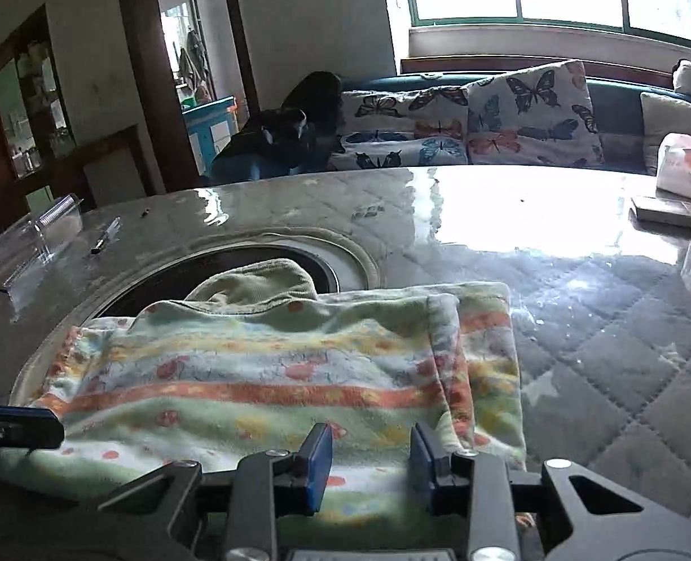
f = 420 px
1. Could you work out the distance between pixel (128, 169) and pixel (503, 383)?
[A] 304 cm
[B] 650 cm
A
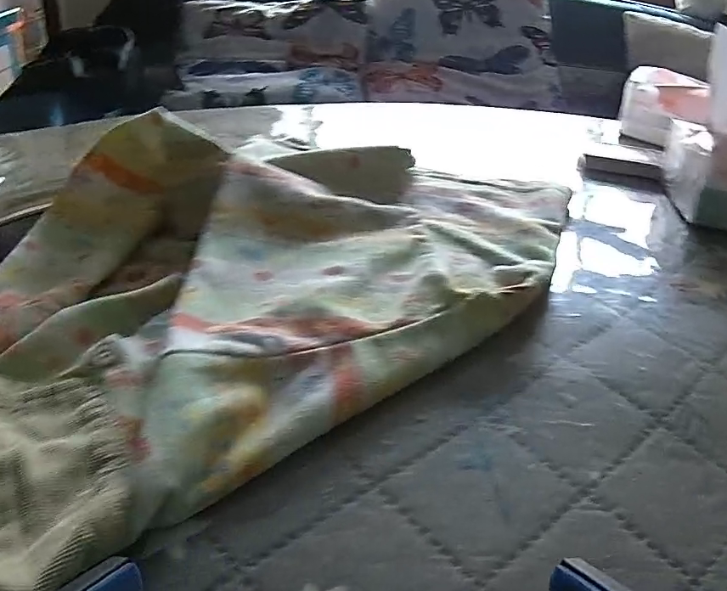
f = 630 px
2. Could you work out the distance between pixel (189, 386) and pixel (55, 496)?
[A] 4 cm
[B] 7 cm
B
